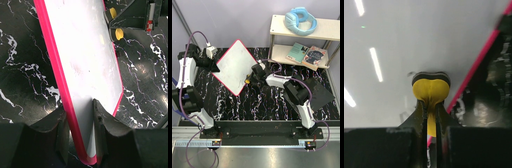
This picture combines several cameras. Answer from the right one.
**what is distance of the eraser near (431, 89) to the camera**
12.5 centimeters, roughly.

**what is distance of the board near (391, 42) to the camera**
12.4 centimeters, roughly.

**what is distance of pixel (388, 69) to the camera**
13.8 centimeters, roughly.

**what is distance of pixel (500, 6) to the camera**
11.8 centimeters, roughly.

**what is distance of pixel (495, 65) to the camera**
14.8 centimeters, roughly.

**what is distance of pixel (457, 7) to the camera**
11.5 centimeters, roughly.

